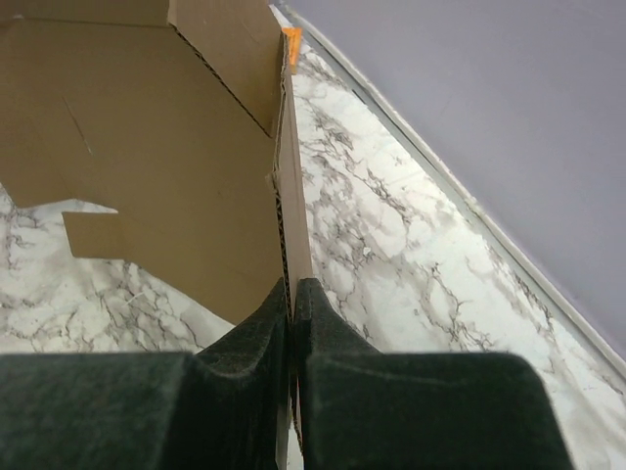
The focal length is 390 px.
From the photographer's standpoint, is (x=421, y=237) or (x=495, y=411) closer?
(x=495, y=411)

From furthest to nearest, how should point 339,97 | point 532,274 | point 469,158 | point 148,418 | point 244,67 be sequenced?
point 339,97 > point 469,158 > point 532,274 > point 244,67 > point 148,418

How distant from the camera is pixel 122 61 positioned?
270 millimetres

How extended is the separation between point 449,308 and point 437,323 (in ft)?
0.078

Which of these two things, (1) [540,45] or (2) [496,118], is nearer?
(1) [540,45]

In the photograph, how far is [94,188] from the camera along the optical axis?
40.2cm

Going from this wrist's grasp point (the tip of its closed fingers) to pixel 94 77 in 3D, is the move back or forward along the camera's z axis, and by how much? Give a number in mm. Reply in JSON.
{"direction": "forward", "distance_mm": 141}

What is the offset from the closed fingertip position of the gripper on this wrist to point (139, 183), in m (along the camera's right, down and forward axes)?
(-0.153, -0.067, 0.199)

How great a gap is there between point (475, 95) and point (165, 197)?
1.240ft

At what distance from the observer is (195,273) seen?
38.0cm

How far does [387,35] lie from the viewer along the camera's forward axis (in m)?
0.572

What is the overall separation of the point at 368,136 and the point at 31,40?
41.0 cm

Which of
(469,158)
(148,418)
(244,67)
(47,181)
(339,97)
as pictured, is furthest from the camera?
(339,97)

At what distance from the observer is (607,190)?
364 millimetres

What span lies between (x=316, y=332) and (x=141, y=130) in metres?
0.278

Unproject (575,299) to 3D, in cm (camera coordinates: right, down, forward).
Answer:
(29.6, 7.1, 43.2)

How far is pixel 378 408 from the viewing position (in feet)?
0.103

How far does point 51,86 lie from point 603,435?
57.7 cm

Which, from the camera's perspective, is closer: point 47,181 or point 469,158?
point 47,181

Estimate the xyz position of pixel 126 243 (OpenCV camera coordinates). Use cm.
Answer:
(-20.4, 0.7, 41.5)

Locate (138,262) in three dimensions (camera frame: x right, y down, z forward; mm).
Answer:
(-195, 29, 424)

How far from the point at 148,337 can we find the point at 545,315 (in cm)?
42.4

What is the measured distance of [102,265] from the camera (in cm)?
42.5

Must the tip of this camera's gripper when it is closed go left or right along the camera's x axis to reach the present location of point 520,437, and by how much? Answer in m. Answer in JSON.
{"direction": "right", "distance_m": 0.023}

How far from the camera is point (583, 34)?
33.7 centimetres

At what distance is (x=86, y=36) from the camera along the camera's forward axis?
26.5cm

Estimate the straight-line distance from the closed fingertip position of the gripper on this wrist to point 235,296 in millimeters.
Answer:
229
